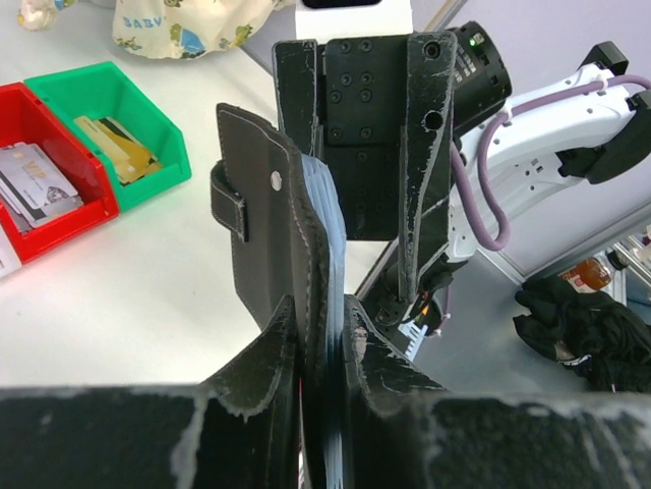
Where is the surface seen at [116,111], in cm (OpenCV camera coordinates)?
(-29.4, -18.7, 61.7)

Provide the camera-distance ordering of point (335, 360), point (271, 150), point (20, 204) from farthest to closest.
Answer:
point (20, 204) > point (271, 150) > point (335, 360)

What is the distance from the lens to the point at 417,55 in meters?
0.190

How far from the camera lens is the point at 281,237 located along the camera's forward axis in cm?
15.0

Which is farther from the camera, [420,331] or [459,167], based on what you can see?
[420,331]

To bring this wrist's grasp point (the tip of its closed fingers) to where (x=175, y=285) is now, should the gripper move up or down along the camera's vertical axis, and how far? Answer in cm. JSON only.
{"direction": "down", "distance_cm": 3.2}

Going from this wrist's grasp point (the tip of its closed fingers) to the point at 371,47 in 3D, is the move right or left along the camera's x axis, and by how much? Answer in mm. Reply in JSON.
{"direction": "right", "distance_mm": 23}

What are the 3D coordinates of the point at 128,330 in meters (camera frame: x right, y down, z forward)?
(-0.221, 0.097, 0.493)

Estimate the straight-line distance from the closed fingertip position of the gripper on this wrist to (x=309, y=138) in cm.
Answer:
8.6

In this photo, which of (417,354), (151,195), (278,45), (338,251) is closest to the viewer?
(338,251)

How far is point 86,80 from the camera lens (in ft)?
1.851

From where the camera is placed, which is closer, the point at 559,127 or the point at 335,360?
the point at 335,360

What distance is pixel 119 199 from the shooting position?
1.740 feet

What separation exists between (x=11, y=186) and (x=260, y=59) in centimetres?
56.2

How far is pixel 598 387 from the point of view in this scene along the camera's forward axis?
2.705 feet

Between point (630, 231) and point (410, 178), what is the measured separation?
802 mm

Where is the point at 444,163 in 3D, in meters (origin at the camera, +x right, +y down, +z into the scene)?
(0.054, -0.037, 0.200)

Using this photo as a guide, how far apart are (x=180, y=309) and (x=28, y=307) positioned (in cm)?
15.5

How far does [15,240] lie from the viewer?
439mm

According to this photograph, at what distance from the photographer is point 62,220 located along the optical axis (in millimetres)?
476

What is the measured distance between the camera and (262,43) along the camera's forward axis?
3.036ft

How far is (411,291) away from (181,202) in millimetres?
516

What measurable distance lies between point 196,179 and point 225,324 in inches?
8.92

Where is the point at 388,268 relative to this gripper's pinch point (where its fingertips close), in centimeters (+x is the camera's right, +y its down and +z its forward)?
(10.3, 2.0, 57.1)

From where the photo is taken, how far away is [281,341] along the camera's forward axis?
9.9 centimetres

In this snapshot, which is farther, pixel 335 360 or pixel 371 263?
pixel 371 263

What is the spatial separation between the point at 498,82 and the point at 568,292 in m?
0.720
